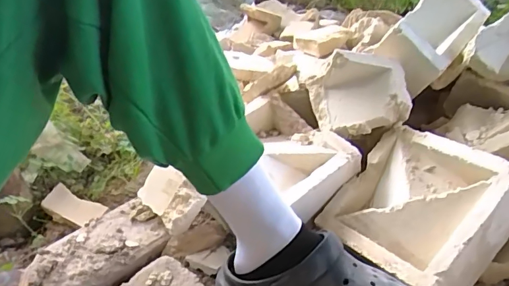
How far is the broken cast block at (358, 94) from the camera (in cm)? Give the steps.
Edge pixels: (308, 94), (409, 94)
Actual size ≈ 15.0 cm
Size in the image = 409 - 308 = 101 px
Focal length ≈ 450 px
Depth = focal length * actual size / size in the image = 450 * 15.0 / 101 = 66.8 cm
